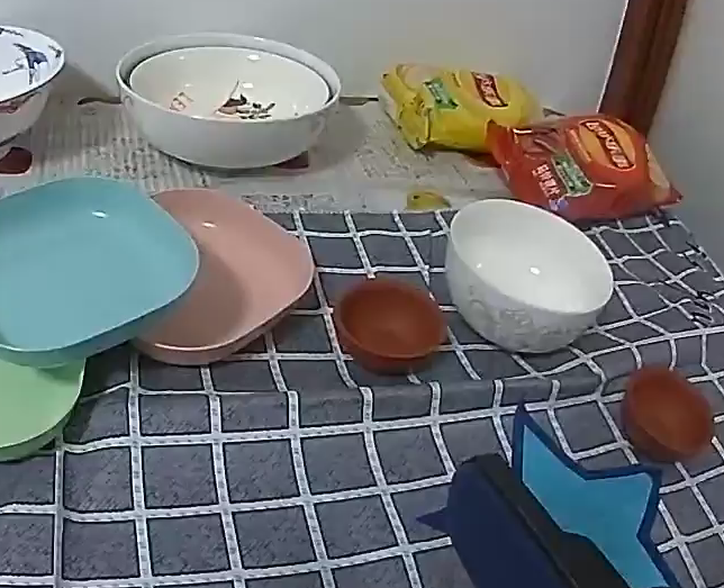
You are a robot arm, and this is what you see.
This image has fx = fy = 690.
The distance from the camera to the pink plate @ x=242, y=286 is 456 millimeters.
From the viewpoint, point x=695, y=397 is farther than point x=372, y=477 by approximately 67 millimeters.
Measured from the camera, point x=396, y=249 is 527 millimeters away.
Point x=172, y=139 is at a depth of 516 millimeters.
